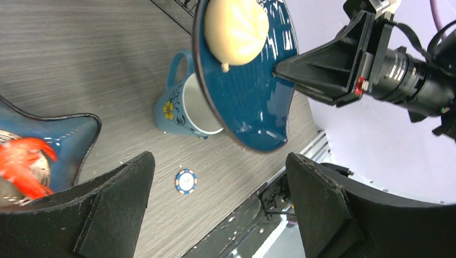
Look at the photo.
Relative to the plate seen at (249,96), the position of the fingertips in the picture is lower.
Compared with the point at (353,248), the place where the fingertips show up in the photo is higher.
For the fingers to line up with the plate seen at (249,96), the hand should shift 2.4 cm right.
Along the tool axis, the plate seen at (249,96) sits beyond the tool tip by 8.8 cm.
